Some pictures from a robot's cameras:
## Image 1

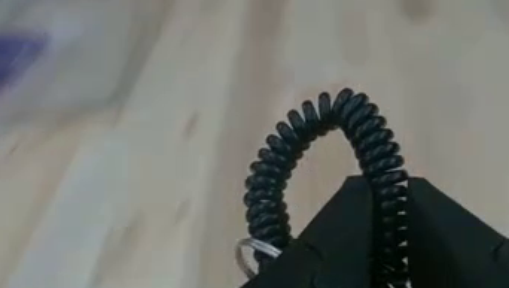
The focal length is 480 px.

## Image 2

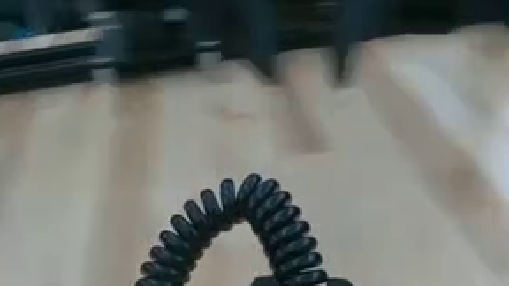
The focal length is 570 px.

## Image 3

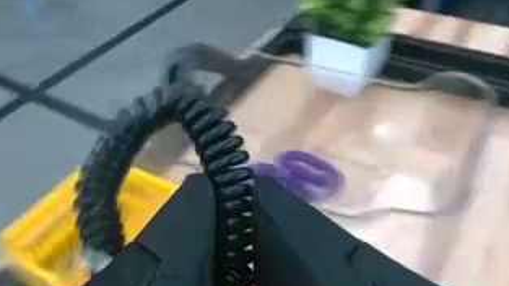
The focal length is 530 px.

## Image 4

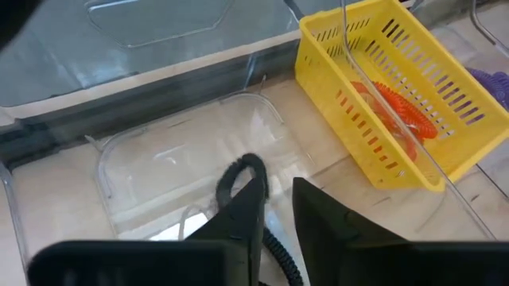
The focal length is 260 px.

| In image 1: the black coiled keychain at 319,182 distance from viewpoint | 10.6 in |
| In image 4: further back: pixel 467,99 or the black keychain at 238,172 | pixel 467,99 |
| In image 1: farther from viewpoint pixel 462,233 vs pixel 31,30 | pixel 31,30 |
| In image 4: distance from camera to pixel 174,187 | 7.1 in |
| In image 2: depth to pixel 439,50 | 22.7 in |
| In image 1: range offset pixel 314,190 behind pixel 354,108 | 6.0 in |
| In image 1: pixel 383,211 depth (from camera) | 4.0 in |
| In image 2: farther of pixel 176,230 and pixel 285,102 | pixel 285,102 |
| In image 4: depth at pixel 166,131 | 7.8 in |
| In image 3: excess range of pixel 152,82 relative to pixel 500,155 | 65.7 in |
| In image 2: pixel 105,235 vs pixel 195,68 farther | pixel 195,68 |
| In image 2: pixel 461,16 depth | 25.0 in |
